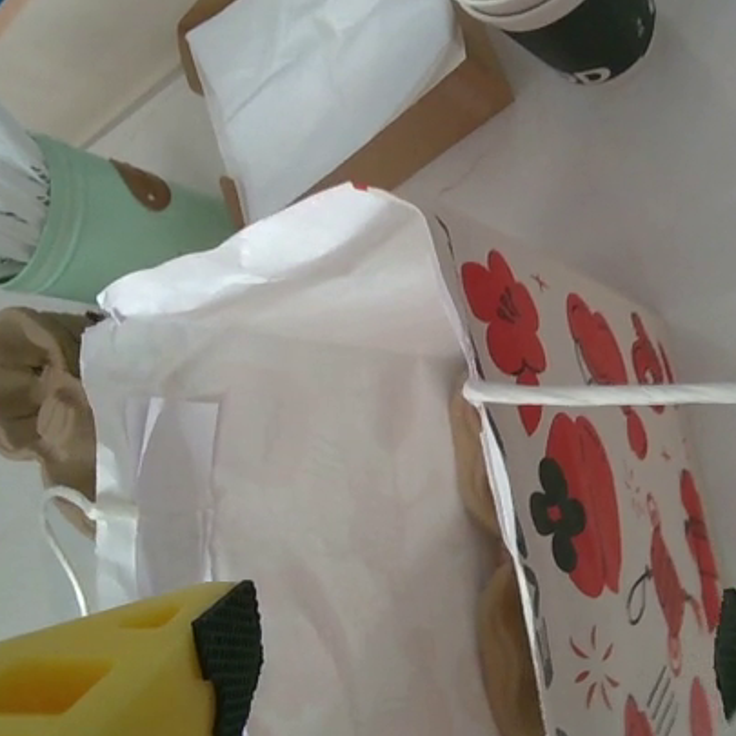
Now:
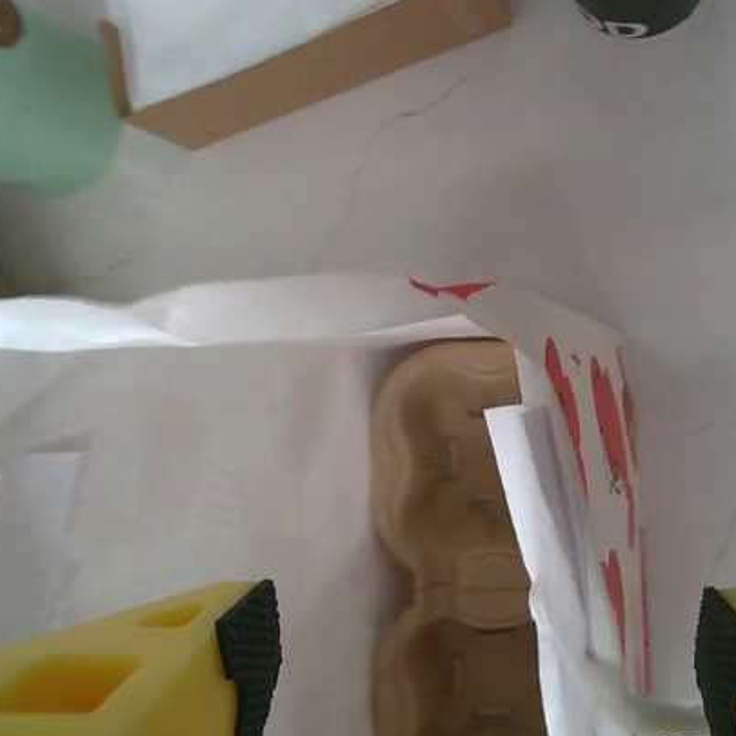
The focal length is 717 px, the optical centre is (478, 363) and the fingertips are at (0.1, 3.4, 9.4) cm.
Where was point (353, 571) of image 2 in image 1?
[449, 535]
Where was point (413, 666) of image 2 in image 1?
[510, 620]
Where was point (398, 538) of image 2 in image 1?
[483, 508]
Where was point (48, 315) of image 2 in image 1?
[179, 276]
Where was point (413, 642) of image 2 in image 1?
[507, 598]
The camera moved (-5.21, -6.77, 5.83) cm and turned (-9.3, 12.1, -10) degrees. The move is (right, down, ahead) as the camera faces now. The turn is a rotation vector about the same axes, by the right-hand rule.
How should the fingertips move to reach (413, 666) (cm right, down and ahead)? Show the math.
In image 1: (510, 620)
Lens distortion: small
Corrected for the turn = (510, 620) rotated by (9.3, -12.1, 10) degrees = (325, 487)
Parallax in y = 487 - 666 = -179 px
Pixels from centre = 487 - 363 = 124 px
Depth = (focal length * move down - pixels from centre * move ahead) / parallax = (717 * (-6.77) - 124 * 5.83) / (-179) = (-4854.09 - 722.92) / (-179) = -5577.01 / (-179) = 31.2 cm
Right of the camera = (x - centre x) * depth / focal length = (413 - 478) * 31.2 / 717 = -2.8 cm
Down from the camera = (y - centre y) * depth / focal length = (666 - 363) * 31.2 / 717 = 13.2 cm
From the fingertips = (right, down, depth) - fingertips = (-2.8, 13.2, 31.2) - (0.1, 3.4, 9.4) = (-2.9, 9.8, 21.8) cm
Between the fingers? no
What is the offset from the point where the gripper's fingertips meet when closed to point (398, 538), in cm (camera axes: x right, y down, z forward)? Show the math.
In image 1: (483, 508)
Lens distortion: small
Corrected for the turn = (483, 508) rotated by (9.3, -12.1, 10) degrees = (316, 377)
Parallax in y = 377 - 538 = -161 px
Pixels from centre = 377 - 363 = 14 px
Depth = (focal length * move down - pixels from centre * move ahead) / parallax = (717 * (-6.77) - 14 * 5.83) / (-161) = (-4854.09 - 81.62) / (-161) = -4935.71 / (-161) = 30.7 cm
Right of the camera = (x - centre x) * depth / focal length = (398 - 478) * 30.7 / 717 = -3.4 cm
Down from the camera = (y - centre y) * depth / focal length = (538 - 363) * 30.7 / 717 = 7.5 cm
From the fingertips = (right, down, depth) - fingertips = (-3.4, 7.5, 30.7) - (0.1, 3.4, 9.4) = (-3.5, 4.1, 21.3) cm
Between the fingers? no
